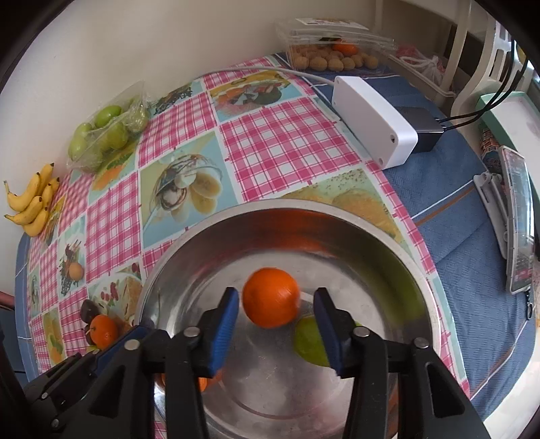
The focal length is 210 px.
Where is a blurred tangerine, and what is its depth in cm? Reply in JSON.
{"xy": [270, 297], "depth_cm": 11.8}
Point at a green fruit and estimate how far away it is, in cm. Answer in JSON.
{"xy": [308, 339], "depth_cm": 11.7}
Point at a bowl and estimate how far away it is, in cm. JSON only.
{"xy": [388, 276], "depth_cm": 13.3}
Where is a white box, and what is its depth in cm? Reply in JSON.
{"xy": [373, 119], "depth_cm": 15.7}
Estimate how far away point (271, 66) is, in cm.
26.9
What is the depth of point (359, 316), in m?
0.142
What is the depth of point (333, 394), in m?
0.126
